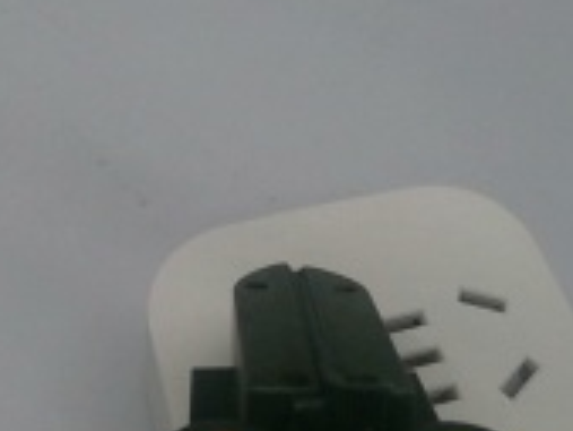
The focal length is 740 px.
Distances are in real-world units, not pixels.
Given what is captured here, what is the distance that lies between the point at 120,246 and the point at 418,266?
0.06 m

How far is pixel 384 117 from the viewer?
18.5cm

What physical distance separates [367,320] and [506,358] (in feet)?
0.13

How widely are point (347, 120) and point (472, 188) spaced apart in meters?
0.03

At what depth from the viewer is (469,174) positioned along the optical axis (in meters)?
0.18

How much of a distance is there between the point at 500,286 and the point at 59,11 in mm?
131

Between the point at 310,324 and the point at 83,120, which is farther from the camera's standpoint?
the point at 83,120

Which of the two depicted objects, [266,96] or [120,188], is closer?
[120,188]

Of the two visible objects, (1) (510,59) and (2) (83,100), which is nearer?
(2) (83,100)

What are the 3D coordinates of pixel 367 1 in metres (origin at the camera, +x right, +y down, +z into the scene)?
(0.021, -0.057, 0.207)

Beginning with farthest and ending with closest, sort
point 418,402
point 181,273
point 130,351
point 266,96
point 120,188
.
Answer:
point 266,96 > point 120,188 > point 130,351 > point 181,273 > point 418,402

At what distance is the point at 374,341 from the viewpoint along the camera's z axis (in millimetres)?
81

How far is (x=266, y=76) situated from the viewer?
0.612 ft

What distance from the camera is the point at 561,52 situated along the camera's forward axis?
206 mm

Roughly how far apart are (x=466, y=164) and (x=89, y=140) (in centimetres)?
8.8

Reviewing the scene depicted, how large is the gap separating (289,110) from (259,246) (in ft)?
0.22

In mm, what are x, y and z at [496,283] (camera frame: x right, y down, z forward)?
(34, 11, 123)

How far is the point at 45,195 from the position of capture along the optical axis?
15.8 cm

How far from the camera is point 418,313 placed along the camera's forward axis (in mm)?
119

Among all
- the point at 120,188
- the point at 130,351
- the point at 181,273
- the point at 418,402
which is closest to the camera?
the point at 418,402

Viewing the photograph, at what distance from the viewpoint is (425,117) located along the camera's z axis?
7.34 inches

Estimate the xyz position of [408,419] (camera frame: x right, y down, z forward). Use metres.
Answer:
(0.012, 0.020, 0.073)

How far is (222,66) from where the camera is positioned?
186 millimetres
